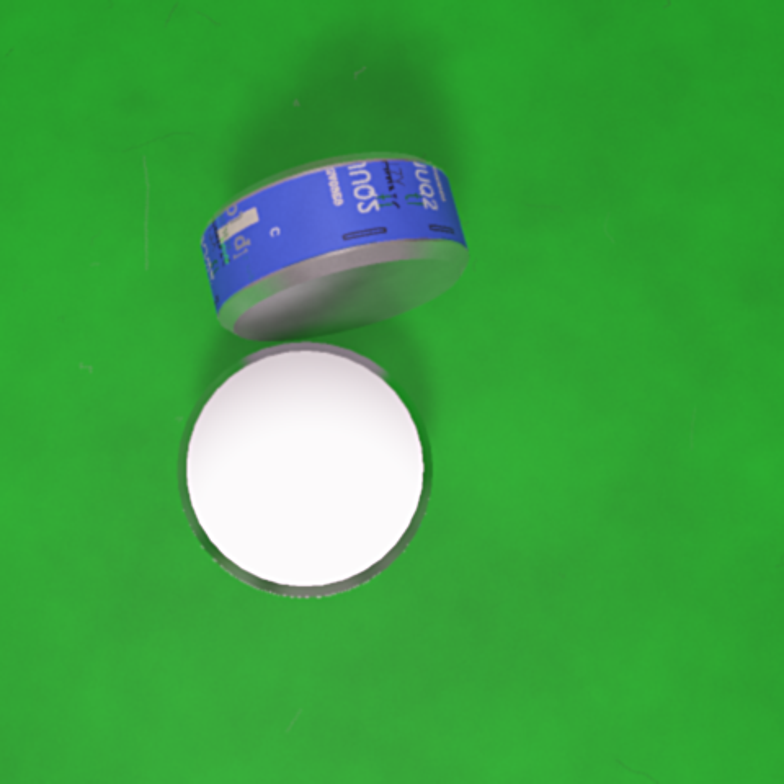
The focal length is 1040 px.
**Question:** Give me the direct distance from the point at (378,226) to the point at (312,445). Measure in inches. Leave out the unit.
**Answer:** 3.1

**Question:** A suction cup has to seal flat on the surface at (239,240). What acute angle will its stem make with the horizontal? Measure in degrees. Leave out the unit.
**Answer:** 45

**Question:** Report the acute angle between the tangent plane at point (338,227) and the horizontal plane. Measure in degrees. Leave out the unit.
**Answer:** 2

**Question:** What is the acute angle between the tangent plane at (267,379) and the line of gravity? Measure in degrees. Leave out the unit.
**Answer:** 90

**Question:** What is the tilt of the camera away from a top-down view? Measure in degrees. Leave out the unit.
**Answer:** 11

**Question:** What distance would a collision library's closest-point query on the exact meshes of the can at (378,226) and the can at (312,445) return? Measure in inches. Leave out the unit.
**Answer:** 0.2

